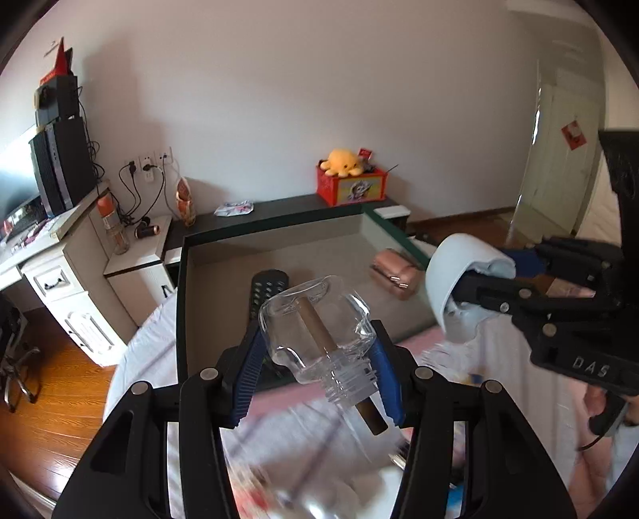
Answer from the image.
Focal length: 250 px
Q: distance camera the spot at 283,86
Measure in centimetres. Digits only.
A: 94.0
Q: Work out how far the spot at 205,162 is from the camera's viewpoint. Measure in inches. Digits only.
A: 40.4
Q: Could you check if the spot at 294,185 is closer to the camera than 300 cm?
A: Yes
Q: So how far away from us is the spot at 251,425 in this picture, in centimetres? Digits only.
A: 17.2
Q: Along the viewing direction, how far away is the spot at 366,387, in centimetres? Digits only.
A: 9.3
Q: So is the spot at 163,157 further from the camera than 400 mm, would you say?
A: Yes
